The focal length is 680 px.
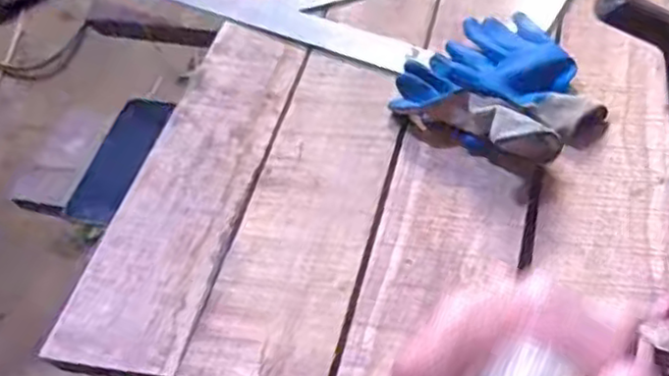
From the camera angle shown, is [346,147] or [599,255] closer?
[599,255]

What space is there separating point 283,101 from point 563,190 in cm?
31.8

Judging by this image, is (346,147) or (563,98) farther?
(346,147)

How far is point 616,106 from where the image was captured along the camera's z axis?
65.6 centimetres

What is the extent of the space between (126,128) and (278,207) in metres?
0.23

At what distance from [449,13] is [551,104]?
0.21m

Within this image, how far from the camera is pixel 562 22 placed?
74.4 centimetres

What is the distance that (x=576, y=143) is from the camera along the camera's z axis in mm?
631

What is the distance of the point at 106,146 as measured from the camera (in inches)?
31.25

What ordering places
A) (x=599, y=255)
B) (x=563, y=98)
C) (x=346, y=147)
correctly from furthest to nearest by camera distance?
(x=346, y=147) → (x=563, y=98) → (x=599, y=255)

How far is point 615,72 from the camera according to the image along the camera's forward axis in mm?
685

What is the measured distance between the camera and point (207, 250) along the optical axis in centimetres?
66.5

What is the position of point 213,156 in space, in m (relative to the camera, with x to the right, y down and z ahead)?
(-0.111, -0.029, 0.732)

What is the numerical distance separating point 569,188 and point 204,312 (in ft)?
1.13

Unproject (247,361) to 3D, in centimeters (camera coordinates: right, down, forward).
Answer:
(-6.7, 14.7, 59.2)

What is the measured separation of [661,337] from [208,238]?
0.44 metres

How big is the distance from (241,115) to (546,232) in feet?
1.13

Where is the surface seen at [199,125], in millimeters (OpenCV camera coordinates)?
(-128, -62, 757)

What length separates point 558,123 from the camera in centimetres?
62.8

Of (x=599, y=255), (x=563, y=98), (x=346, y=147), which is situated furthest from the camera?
(x=346, y=147)

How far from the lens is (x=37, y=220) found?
1.38 meters

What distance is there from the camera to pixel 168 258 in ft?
2.19
